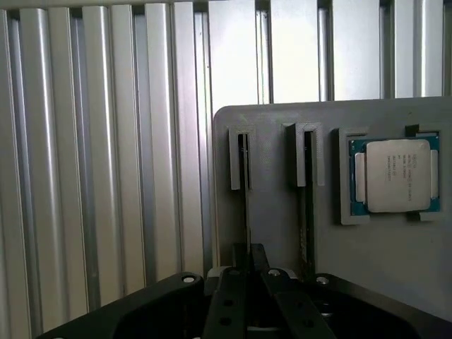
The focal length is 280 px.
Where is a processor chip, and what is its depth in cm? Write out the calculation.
Pixel: (397, 164)
Endpoints: (398, 140), (398, 211)
Apparent size = 211 - 140 = 71 px
Physical size: about 4.1 cm
Depth = focal length * physical size / apparent size = 280 * 4.1 / 71 = 16.2 cm
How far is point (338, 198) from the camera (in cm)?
17.2
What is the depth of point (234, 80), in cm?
17.9
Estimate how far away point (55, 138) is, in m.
0.183
